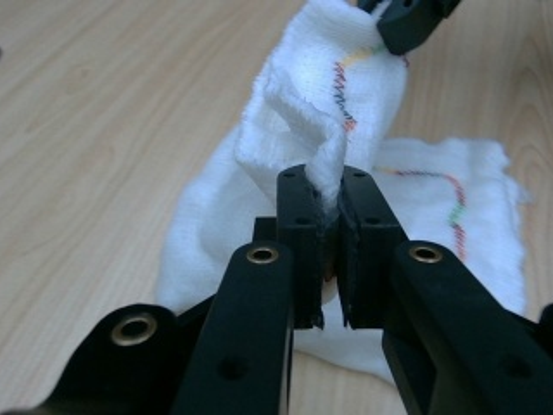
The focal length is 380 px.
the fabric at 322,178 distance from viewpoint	96 mm.
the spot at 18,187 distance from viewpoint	217 mm.
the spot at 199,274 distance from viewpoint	167 mm.
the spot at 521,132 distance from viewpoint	217 mm.
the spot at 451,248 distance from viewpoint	176 mm.
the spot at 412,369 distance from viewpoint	70 mm.
